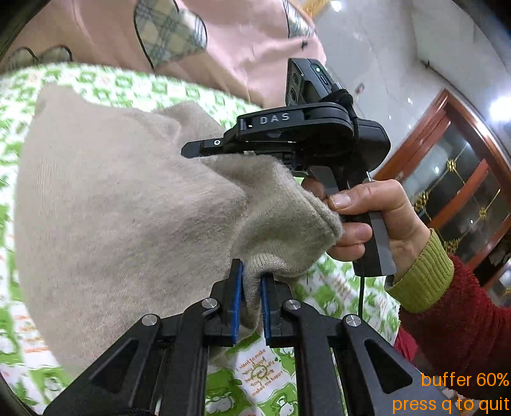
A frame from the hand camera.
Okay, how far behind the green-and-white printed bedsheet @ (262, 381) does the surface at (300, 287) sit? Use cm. 8.6
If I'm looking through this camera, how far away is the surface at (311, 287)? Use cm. 21.7
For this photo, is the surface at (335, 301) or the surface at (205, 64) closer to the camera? surface at (335, 301)
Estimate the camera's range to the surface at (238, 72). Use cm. 43.2
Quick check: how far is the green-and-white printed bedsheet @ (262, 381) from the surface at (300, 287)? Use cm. 11.4
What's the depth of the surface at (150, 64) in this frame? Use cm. 29.9
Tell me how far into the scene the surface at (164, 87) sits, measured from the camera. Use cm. 31.6
